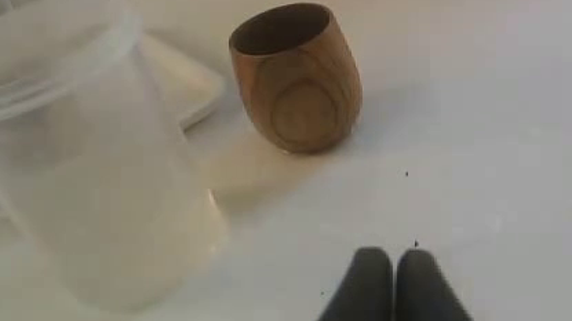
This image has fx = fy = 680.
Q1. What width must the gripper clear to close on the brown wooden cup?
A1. 7.9 cm

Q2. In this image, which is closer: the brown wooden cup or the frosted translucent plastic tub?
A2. the frosted translucent plastic tub

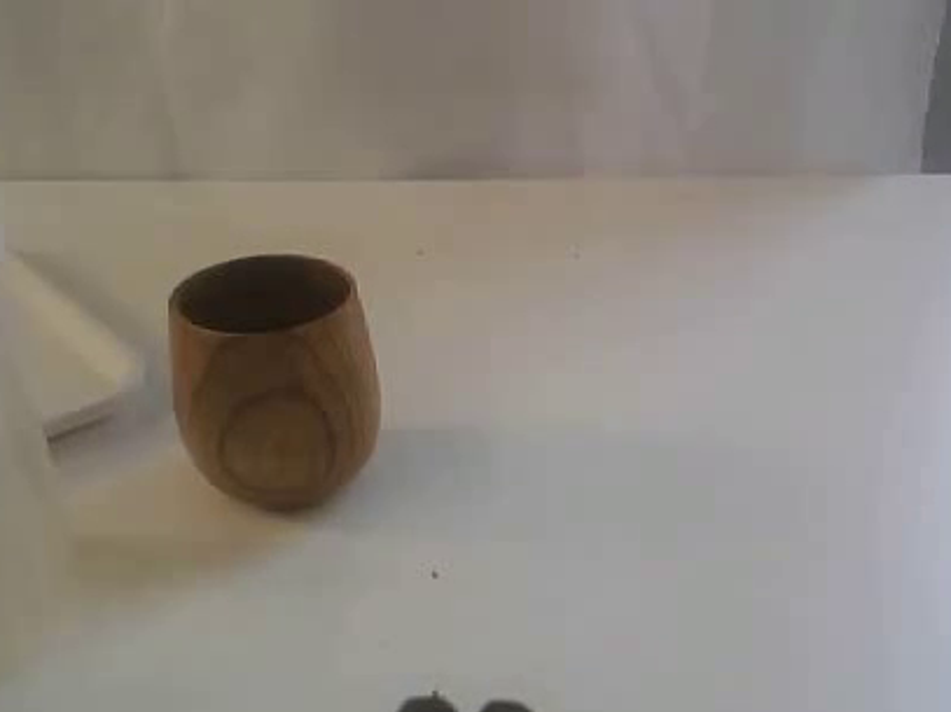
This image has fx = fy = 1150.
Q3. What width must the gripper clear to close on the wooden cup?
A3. 7.9 cm

